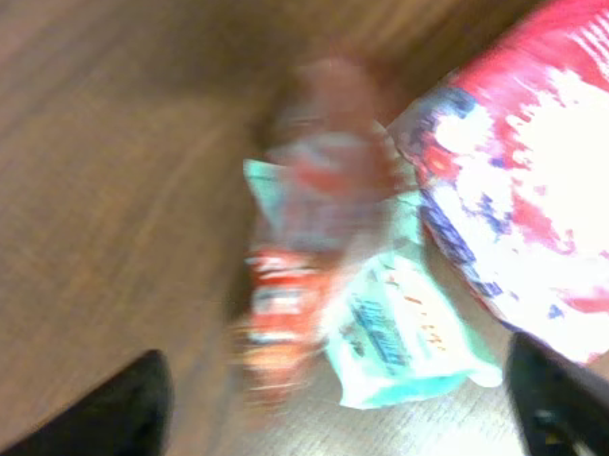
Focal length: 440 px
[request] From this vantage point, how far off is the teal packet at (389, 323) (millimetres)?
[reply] 186
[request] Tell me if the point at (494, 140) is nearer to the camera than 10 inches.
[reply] yes
